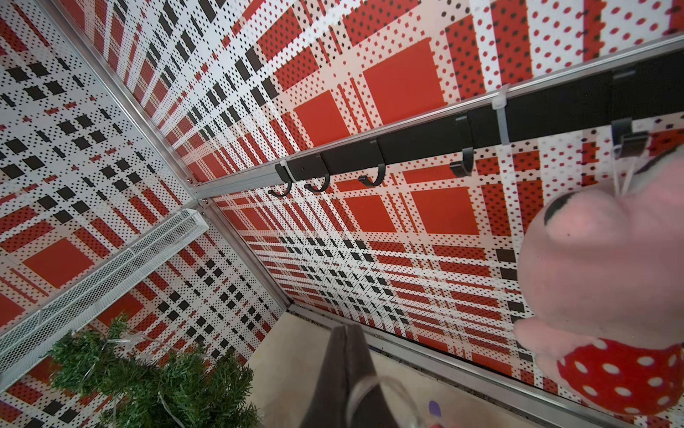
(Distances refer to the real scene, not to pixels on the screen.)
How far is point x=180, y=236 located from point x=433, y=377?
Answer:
Around 0.636 m.
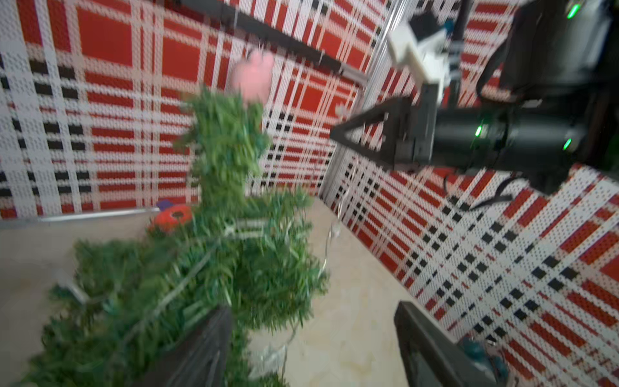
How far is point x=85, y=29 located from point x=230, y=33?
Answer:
Around 0.242 m.
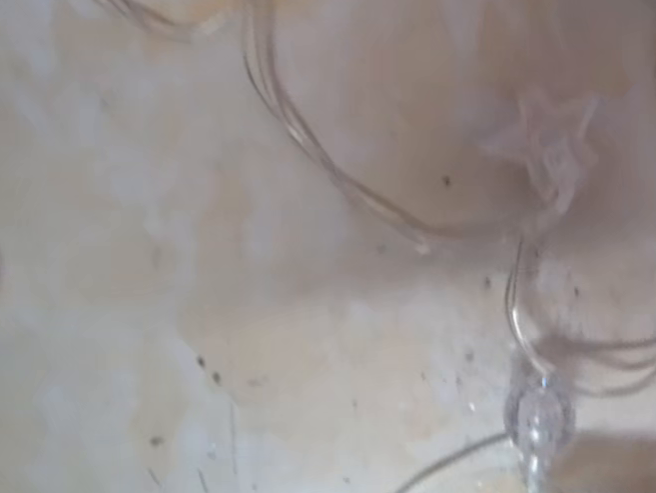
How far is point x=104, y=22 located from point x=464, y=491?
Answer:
Around 0.145 m.
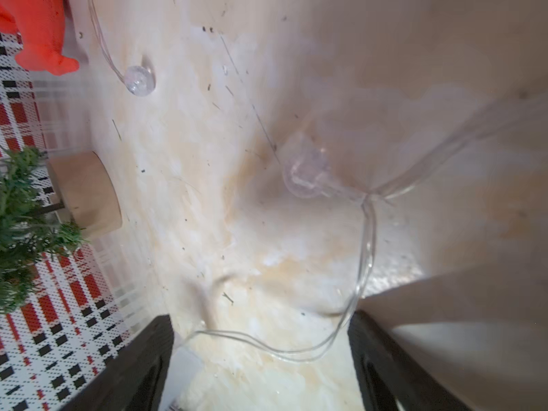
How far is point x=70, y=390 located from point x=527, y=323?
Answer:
Around 0.854 m.
